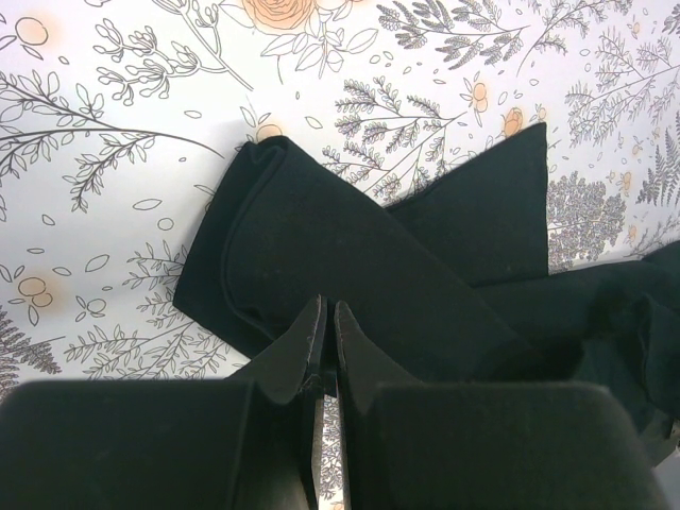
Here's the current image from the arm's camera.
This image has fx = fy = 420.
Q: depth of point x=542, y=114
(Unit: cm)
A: 28.4cm
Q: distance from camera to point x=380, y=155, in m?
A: 0.228m
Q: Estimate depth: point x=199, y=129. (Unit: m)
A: 0.178m
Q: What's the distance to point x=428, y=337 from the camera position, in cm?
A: 27.0cm
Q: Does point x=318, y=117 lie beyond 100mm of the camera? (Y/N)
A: Y
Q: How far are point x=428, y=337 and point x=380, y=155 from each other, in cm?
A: 12.1cm
